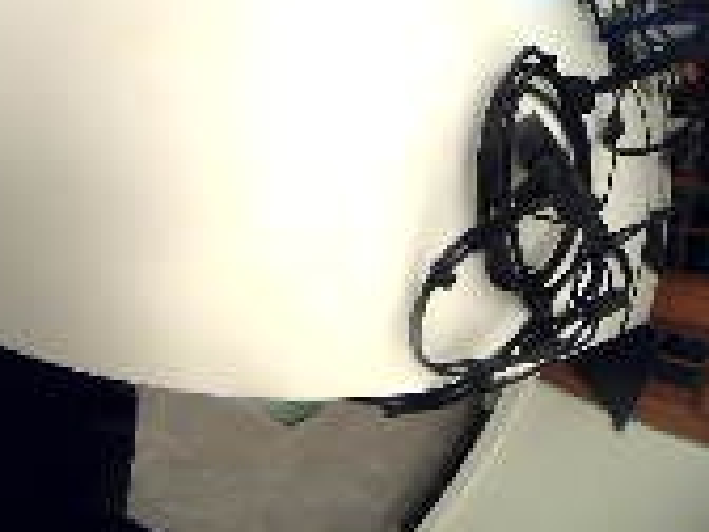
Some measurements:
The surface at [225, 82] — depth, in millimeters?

91

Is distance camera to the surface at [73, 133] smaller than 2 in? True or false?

False.

